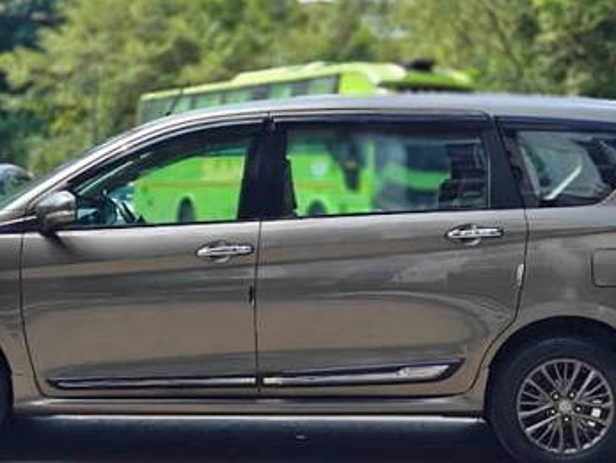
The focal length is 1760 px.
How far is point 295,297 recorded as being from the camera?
839 centimetres

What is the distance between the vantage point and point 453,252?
8412 mm

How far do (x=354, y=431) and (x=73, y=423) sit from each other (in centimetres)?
155

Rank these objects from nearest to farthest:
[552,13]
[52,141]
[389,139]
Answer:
[389,139] → [52,141] → [552,13]

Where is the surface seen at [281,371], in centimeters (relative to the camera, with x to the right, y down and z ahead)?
(-13, 67, 844)

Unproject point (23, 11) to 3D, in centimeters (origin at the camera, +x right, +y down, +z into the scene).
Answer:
(-861, -667, 5359)

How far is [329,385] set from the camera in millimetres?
8434

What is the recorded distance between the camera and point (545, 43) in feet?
121

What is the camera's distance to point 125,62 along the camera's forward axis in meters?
45.5

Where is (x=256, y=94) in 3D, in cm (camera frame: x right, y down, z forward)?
(-70, -185, 2393)

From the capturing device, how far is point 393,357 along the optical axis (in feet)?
27.7

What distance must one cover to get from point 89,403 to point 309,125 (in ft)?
5.80

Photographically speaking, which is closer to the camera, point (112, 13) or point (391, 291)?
point (391, 291)

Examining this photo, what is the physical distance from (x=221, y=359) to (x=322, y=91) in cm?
1491

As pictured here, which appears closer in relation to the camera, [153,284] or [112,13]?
[153,284]

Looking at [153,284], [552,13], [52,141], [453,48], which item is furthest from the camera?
[453,48]

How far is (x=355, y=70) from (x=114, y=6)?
100ft

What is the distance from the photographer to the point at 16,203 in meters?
8.49

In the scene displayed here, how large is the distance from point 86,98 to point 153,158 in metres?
30.5

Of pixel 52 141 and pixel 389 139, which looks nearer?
pixel 389 139

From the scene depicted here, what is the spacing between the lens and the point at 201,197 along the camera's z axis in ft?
28.2

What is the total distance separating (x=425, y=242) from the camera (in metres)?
8.41

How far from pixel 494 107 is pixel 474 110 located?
0.10m
